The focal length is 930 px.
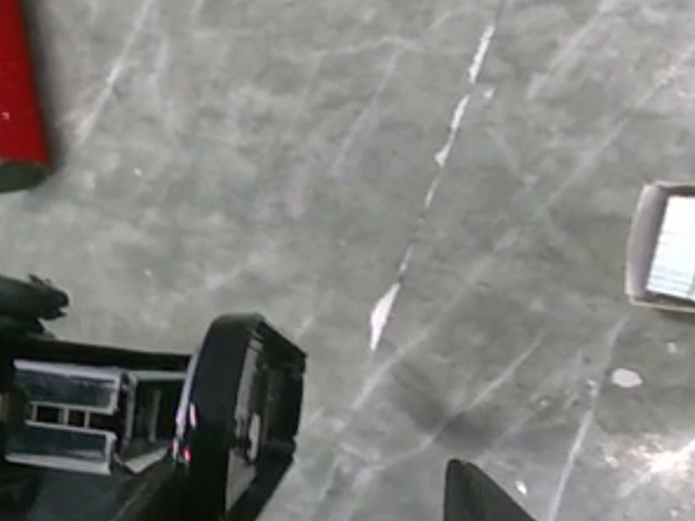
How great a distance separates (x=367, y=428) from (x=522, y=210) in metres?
0.090

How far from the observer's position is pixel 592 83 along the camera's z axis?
26.9 cm

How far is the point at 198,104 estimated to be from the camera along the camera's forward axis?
0.380 meters

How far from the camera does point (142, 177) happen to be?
0.400 m

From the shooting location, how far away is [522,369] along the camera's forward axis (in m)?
0.274

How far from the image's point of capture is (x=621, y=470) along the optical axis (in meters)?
0.251

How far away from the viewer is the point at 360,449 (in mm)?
311

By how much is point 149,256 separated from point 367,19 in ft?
0.455

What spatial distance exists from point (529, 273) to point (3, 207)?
304 millimetres

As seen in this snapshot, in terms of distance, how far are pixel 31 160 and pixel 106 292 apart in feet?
0.238

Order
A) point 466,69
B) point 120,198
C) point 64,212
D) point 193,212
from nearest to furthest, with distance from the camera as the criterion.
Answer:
point 466,69
point 193,212
point 120,198
point 64,212

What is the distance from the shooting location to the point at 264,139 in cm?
35.3

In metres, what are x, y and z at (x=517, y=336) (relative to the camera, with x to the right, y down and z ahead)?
(0.051, 0.023, 0.276)

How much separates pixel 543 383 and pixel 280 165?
0.133 metres

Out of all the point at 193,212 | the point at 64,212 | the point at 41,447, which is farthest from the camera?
the point at 64,212

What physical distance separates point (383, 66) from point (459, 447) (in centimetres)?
12.9

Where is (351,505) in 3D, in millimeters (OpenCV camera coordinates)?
(1, 84, 312)

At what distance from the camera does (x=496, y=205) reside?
0.285 meters

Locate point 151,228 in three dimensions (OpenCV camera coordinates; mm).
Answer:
(-83, -13, 393)

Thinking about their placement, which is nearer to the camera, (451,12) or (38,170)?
(451,12)

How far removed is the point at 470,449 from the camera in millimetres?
283

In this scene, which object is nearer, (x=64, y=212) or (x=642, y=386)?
(x=642, y=386)

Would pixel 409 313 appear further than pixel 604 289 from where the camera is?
Yes
